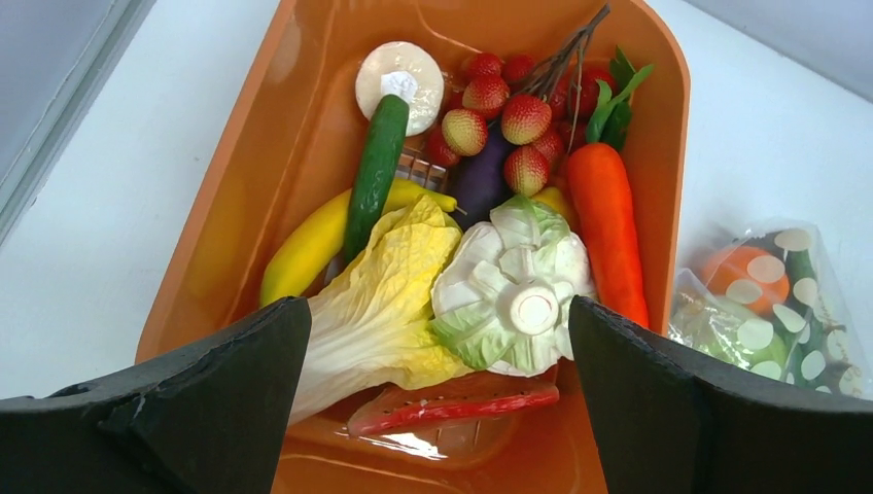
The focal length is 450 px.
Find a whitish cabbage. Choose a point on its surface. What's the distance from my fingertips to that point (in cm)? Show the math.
Where the fingertips would meet: at (438, 306), depth ≈ 14.9 cm
Whitish cabbage: at (515, 293), depth ≈ 27.9 cm
Ahead = object depth - fingertip depth = 27.9 - 14.9 = 13.0 cm
Right of the fingertips ≈ 4.7 cm
Down from the fingertips ≈ 0.8 cm
Total distance = √(ahead² + right² + down²) = √(13.0² + 4.7² + 0.8²) = 13.8 cm
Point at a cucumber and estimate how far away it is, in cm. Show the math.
Position in the image: (373, 175)
Edges: (356, 175), (391, 185)
Span in the image = √((391 - 356)² + (185 - 175)²) = 36 px
True span ≈ 2.9 cm
Distance from the camera = focal length × true span / span in the image = 450 × 2.9 / 36 = 36.2 cm
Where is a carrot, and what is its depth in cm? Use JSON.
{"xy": [608, 226], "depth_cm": 30.6}
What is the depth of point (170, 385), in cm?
7.6
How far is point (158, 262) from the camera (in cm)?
36.3
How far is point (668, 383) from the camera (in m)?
0.082
